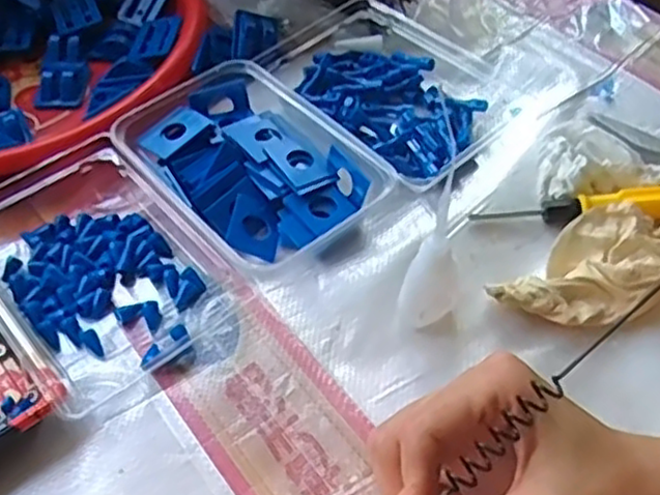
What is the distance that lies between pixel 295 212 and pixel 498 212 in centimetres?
12.5

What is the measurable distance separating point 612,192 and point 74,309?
33.6cm

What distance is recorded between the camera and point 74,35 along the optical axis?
577 millimetres

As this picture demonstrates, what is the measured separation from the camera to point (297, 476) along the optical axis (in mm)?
362

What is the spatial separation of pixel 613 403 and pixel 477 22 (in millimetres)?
333

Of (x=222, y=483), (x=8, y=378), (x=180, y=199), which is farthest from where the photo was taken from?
(x=180, y=199)

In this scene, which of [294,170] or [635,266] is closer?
[635,266]

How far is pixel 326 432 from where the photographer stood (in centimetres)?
37.5

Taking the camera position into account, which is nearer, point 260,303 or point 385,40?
point 260,303

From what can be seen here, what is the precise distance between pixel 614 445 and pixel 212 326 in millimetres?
218

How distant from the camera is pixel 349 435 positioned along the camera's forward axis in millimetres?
372

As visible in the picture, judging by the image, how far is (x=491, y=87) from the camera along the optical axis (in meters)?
0.536

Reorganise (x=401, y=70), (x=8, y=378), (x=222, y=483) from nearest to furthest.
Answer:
(x=222, y=483) < (x=8, y=378) < (x=401, y=70)

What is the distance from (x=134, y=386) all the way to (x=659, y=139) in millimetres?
372

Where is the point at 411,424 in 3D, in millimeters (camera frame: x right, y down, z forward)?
(33, 72, 302)

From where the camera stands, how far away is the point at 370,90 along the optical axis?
540mm

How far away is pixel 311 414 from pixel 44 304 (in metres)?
0.171

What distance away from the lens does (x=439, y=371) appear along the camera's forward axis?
0.398 metres

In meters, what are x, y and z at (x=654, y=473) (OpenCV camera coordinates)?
(0.131, 0.091, 0.301)

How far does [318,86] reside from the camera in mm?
539

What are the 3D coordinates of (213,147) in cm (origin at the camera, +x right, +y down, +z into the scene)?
(-7.5, -6.5, 47.7)

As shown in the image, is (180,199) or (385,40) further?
(385,40)

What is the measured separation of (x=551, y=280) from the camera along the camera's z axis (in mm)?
413
